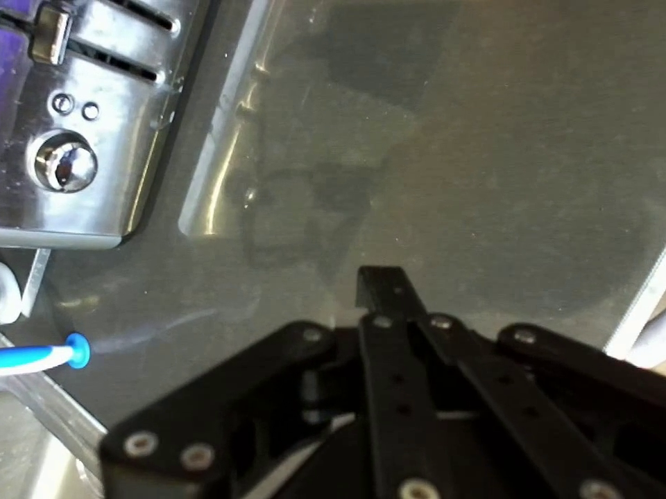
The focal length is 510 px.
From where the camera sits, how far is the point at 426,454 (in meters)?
0.077

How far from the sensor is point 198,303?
1.241ft

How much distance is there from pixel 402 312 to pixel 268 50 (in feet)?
0.889

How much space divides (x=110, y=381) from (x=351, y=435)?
1.266 feet

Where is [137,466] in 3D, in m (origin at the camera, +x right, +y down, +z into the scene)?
(-0.031, 0.035, 0.079)

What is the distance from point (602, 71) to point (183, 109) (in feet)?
0.894

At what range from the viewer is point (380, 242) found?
12.57 inches

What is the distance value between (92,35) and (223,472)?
0.922 feet

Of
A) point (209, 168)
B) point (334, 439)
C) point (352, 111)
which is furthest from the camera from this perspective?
point (209, 168)

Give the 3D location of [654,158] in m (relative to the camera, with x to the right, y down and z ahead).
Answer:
(0.156, -0.045, 0.262)

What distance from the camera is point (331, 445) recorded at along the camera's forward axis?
9.1cm

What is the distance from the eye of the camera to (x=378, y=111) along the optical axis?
31.9 centimetres

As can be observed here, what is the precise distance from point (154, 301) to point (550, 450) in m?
0.362

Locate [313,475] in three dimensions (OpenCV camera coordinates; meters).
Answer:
(-0.003, 0.037, 0.084)

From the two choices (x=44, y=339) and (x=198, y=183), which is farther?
(x=44, y=339)

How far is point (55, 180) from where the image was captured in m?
0.288

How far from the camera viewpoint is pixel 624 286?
0.878 feet

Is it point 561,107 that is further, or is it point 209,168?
point 209,168

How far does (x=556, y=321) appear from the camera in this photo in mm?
280

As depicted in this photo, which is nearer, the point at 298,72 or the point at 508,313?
the point at 508,313

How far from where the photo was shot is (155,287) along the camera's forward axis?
15.57 inches

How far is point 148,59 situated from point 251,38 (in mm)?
76

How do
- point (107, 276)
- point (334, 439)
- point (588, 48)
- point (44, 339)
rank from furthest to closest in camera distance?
point (44, 339)
point (107, 276)
point (588, 48)
point (334, 439)
